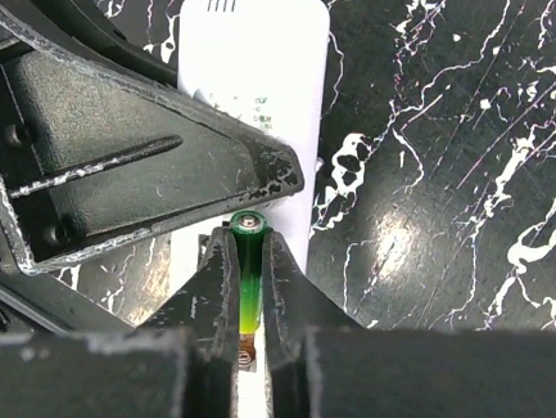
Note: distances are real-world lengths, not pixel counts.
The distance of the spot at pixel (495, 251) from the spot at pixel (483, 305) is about 37 mm.
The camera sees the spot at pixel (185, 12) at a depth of 145 mm.
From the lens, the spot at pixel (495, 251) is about 336 mm away.
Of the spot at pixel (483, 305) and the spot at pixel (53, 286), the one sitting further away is the spot at pixel (53, 286).
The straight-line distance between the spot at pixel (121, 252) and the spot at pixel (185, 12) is 267 mm.
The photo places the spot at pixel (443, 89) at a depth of 337 mm.
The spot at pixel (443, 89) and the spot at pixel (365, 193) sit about 87 mm from each other.
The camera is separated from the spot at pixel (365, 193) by 348 mm.
